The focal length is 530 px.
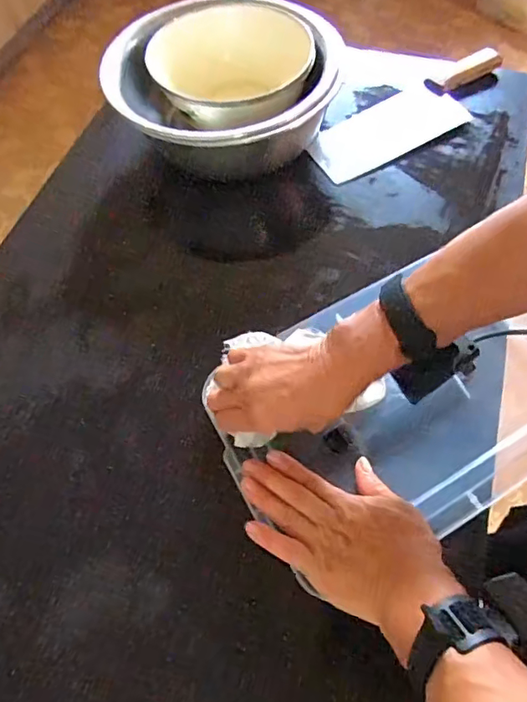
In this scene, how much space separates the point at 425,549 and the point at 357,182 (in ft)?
1.454

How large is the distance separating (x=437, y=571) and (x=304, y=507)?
0.394ft

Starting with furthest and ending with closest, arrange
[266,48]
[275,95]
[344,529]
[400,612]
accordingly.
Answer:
[266,48], [275,95], [344,529], [400,612]

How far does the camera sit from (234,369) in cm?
46.0

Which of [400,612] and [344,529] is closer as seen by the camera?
[400,612]

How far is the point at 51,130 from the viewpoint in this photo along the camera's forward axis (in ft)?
6.017

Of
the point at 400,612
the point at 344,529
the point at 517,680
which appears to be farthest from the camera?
the point at 344,529

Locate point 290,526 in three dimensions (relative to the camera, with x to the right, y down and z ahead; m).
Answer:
(0.024, 0.145, 0.441)

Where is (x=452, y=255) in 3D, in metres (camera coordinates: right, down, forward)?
(0.134, -0.067, 0.362)

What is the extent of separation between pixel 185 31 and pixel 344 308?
0.431m

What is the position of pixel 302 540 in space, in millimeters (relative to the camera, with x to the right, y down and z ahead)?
(33, 153, 432)

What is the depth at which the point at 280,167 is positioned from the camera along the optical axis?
0.649 m

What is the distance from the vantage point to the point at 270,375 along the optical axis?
433mm

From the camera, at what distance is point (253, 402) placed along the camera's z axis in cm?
43.3

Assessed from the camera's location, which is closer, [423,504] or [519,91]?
[423,504]

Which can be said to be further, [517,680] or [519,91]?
[519,91]

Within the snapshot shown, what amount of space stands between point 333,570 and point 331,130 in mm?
556

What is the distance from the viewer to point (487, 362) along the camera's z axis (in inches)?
19.37

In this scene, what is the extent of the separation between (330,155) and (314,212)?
0.154 meters

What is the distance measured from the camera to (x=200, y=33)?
2.239ft

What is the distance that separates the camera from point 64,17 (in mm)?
2099

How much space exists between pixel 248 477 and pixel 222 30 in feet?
1.869

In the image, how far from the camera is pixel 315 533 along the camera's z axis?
43.2 centimetres
